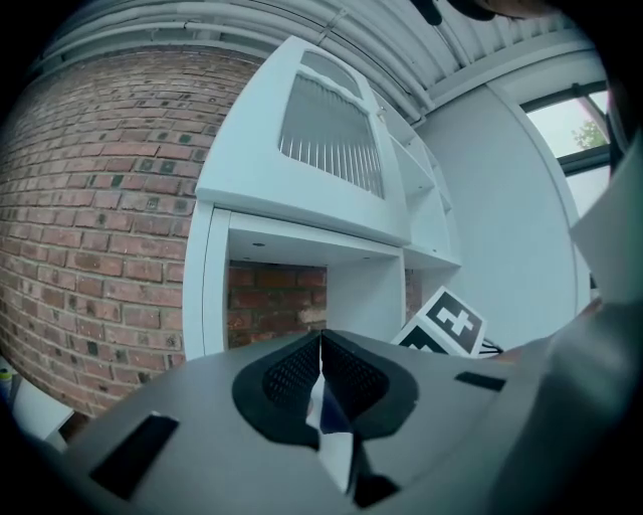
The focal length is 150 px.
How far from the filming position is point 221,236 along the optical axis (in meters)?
0.11

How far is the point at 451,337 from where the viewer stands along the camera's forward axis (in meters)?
0.09

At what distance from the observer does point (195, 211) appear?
99 millimetres

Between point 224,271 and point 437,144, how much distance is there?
1734 millimetres

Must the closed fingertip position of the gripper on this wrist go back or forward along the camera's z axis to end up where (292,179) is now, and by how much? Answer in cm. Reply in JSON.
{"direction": "forward", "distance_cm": 2.6}

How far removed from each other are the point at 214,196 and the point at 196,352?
0.12 metres

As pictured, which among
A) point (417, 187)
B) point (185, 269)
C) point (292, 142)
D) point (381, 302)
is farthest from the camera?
point (417, 187)

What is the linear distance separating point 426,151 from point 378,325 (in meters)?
0.95

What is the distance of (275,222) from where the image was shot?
0.455ft

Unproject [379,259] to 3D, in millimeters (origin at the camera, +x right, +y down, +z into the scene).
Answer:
(111, 4, 281)

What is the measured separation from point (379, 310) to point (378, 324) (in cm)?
2.8

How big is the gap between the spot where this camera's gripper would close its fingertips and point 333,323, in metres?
0.31

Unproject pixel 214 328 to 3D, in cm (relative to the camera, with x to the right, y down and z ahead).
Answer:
(-8.4, 5.6, 9.8)

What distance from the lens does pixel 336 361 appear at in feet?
0.29

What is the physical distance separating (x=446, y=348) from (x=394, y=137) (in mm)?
889

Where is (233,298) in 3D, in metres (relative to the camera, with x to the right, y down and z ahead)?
(-0.234, 0.110, 0.364)

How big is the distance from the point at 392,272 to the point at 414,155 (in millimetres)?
702

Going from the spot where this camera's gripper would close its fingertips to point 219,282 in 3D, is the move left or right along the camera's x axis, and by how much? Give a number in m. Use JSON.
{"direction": "left", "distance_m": 0.088}

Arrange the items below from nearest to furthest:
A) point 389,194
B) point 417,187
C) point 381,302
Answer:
point 389,194 < point 381,302 < point 417,187

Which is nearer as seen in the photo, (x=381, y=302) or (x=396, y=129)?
(x=381, y=302)

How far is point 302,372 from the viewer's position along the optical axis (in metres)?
0.08

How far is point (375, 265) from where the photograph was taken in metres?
0.29

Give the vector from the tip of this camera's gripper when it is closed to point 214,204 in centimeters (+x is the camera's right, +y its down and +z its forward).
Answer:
(-9.9, -9.8, 0.0)

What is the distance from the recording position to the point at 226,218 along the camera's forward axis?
0.376 feet

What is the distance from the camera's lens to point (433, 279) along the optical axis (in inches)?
30.51

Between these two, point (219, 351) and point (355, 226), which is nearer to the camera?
point (219, 351)
